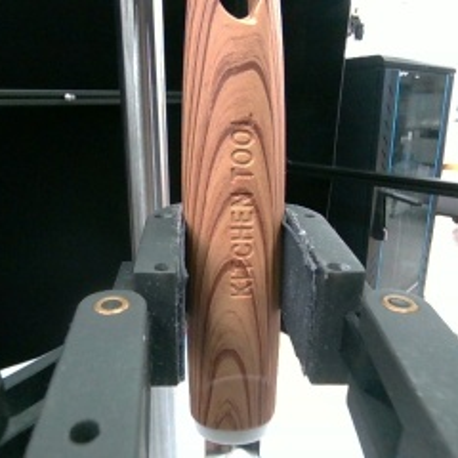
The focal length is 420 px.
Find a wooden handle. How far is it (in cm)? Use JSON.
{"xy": [233, 62], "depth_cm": 8.8}
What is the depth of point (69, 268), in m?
1.265
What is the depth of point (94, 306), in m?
0.071
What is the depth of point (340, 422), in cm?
43.4
